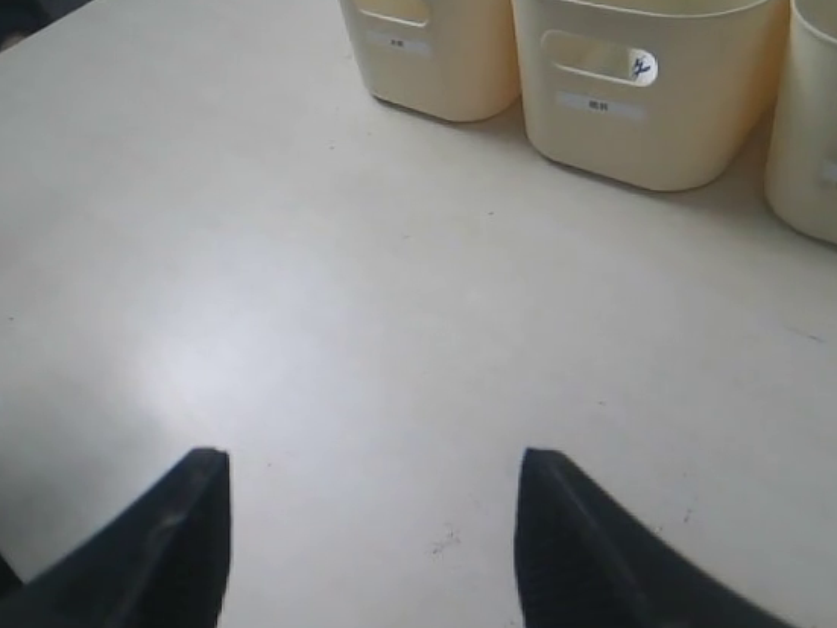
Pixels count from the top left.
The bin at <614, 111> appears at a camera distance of 50.5 centimetres.
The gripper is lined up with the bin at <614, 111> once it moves 16.2 centimetres right and 1.5 centimetres up.
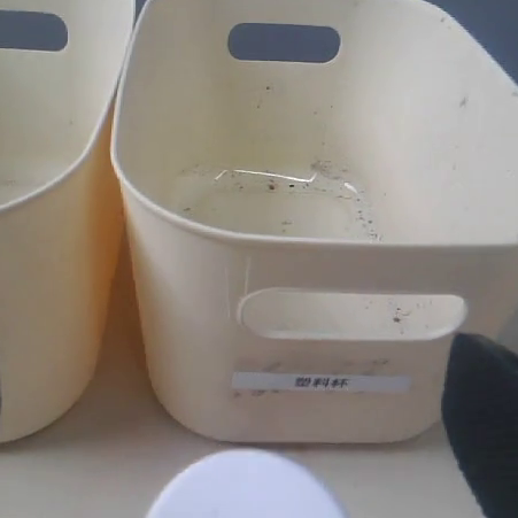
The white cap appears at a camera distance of 10.3 centimetres.
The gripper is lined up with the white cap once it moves 0.1 centimetres right and 0.9 centimetres down.
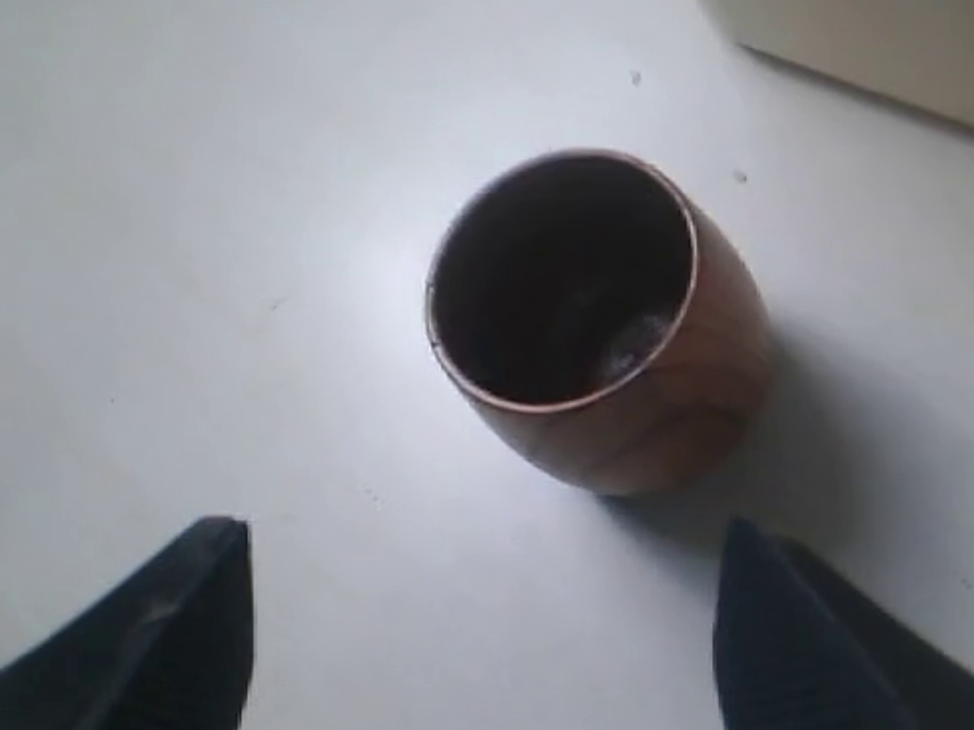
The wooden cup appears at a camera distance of 28.2 centimetres.
